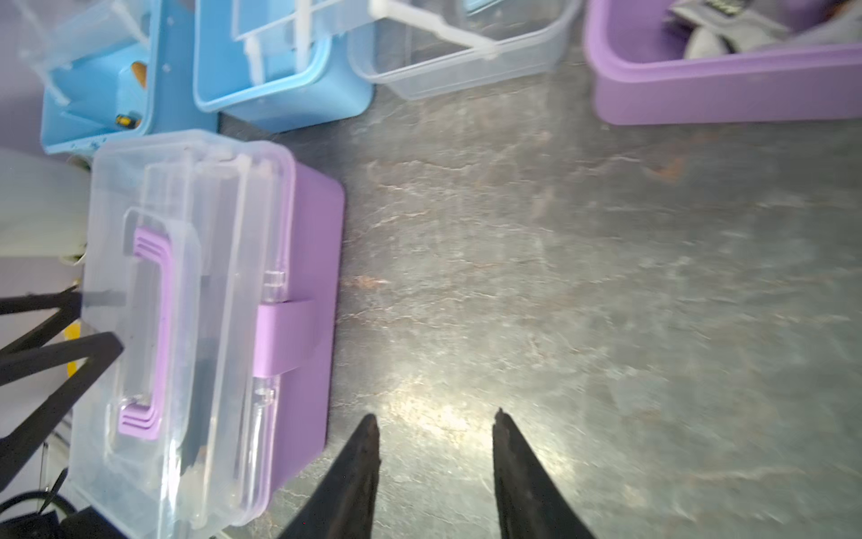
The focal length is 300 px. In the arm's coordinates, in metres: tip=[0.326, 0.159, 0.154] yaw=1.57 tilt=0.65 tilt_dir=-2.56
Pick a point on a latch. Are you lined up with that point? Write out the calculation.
Latch: pixel (284, 337)
Going straight down, the gripper lands at: (507, 348)
Gap right in the picture ≈ -0.143 m
Gap up in the picture ≈ 0.009 m
Picture right, in the arm's axes = (cos(yaw), sin(yaw)) = (cos(1.57), sin(1.57)) = (0.001, 1.000)
Picture up, in the arm's axes = (-sin(yaw), cos(yaw)) = (-1.000, 0.001)
Move = gap right × picture right + gap up × picture up = -0.143 × (0.001, 1.000) + 0.009 × (-1.000, 0.001) = (-0.009, -0.143) m
Goal = tip + move = (0.326, 0.159) + (-0.009, -0.143) = (0.317, 0.016) m
Length of the move = √((-0.009)² + (-0.143)²) = 0.143 m
Lined up (within 0.02 m)? 0.143 ≥ 0.02, so no
